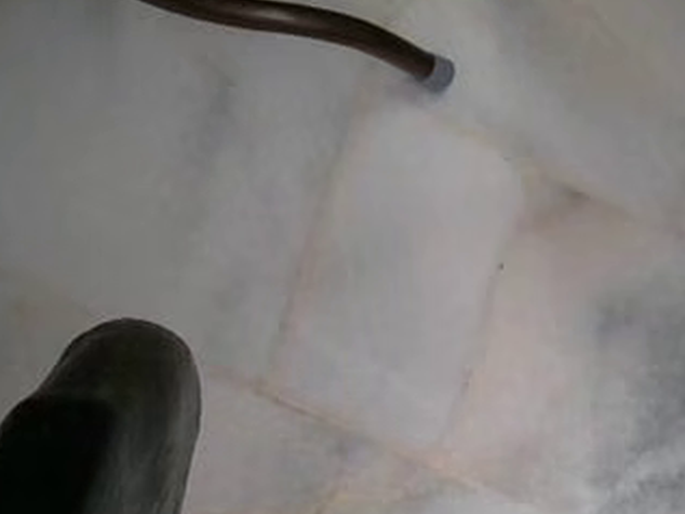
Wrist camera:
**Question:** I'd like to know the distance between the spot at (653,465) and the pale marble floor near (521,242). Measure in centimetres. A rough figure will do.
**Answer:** About 20 cm.

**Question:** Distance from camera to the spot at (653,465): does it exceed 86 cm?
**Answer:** no

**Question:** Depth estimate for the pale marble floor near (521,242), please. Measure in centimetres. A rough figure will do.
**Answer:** Roughly 70 cm.

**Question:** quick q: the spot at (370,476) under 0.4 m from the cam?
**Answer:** no

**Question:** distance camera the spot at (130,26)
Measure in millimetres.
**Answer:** Its depth is about 705 mm.

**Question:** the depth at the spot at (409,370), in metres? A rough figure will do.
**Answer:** The camera is 0.67 m from the spot at (409,370).

